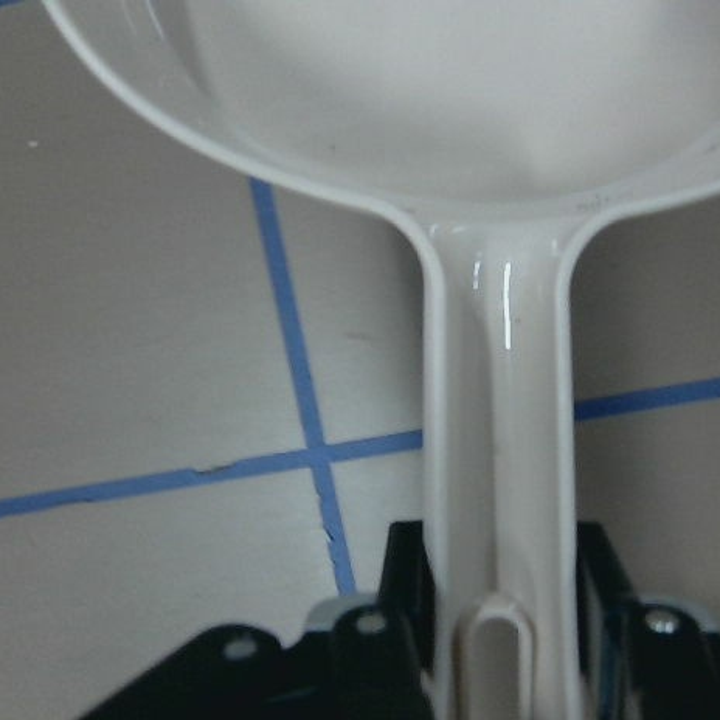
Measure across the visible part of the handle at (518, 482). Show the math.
Physical span ~ 3.0 cm
Opposite edges: (425, 482), (573, 482)
Span in pixels = 573 - 425 = 148 px
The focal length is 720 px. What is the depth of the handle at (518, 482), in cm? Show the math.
Depth = focal length * physical span / span in pixels = 720 * 3.0 / 148 = 14.6 cm
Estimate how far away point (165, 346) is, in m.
0.34
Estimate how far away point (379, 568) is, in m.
0.36
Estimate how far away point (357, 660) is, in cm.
10.0
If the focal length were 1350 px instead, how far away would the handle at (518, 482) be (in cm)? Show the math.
Depth = focal length * physical span / span in pixels = 1350 * 3.0 / 148 = 27.4 cm
